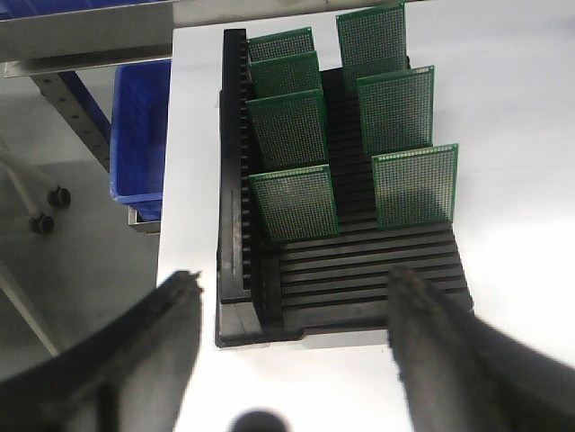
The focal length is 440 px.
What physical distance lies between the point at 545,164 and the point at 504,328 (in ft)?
0.53

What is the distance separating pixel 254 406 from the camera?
333 millimetres

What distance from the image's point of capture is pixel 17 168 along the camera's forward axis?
117.2 cm

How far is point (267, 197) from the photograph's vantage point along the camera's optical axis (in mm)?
335

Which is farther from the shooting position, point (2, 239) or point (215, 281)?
point (2, 239)

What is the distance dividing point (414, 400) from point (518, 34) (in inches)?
19.51

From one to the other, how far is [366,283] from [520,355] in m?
0.27

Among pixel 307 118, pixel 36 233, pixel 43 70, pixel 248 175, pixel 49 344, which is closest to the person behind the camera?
pixel 248 175

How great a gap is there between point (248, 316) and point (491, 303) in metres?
0.20

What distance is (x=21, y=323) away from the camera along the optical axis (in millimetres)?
1196

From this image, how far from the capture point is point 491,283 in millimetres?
361

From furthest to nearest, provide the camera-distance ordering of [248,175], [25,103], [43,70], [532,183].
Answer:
[25,103]
[43,70]
[532,183]
[248,175]

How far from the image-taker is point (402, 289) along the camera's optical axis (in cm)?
10.4

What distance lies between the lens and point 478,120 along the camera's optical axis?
1.429ft

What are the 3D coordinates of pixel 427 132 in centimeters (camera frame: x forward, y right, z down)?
(38.3, 12.0, -5.5)

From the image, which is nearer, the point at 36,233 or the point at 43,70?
the point at 43,70

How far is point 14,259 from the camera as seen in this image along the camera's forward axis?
1286 mm

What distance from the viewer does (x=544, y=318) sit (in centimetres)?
34.5

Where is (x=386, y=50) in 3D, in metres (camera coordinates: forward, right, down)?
(0.403, 0.090, -0.132)

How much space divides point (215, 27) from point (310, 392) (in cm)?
41.7

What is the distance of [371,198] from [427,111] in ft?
0.28

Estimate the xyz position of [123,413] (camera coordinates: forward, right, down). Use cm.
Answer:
(7.4, -2.8, 3.6)

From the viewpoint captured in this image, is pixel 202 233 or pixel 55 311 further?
pixel 55 311
